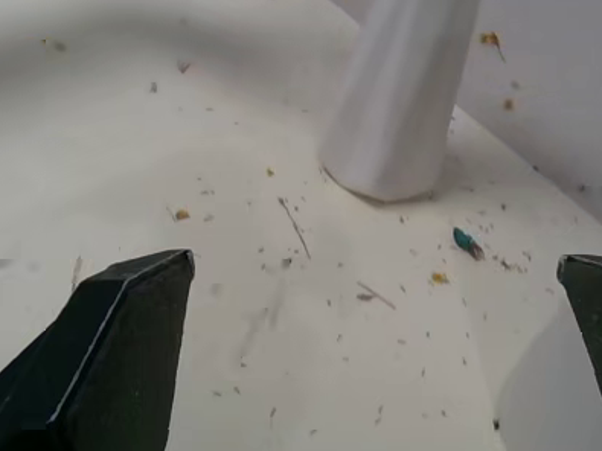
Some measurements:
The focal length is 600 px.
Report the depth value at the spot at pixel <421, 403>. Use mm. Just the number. 279
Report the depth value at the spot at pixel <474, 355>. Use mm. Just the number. 306
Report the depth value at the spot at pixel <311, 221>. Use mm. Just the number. 351
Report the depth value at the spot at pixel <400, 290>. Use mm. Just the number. 327
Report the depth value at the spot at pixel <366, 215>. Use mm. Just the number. 362
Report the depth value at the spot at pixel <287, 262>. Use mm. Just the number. 325
